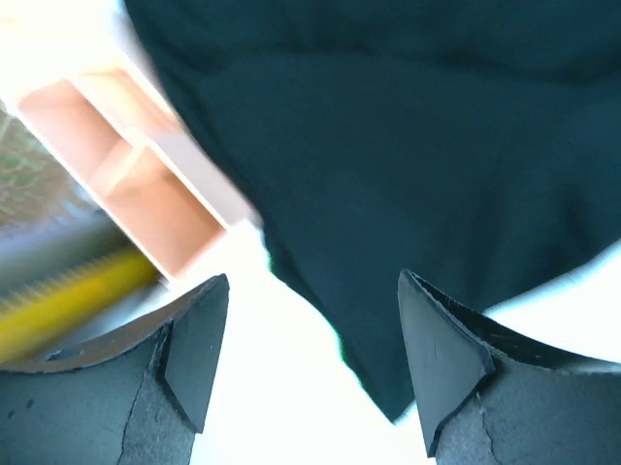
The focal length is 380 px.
**How far is it from the peach basket at column 146, row 195 over to the black t-shirt at column 388, row 146?**
0.181 metres

**From this vantage point, how far off is the black t-shirt at column 388, row 146?**
0.262 metres

**Say the depth of the peach basket at column 146, row 195.**
0.284 metres

**how far point column 387, row 302 from point column 198, row 356**
0.211 metres

**Is point column 51, row 309 or point column 533, row 128 the nearer one?**
Point column 51, row 309

**Distance, point column 51, row 309 to point column 533, row 128?**
0.298 metres

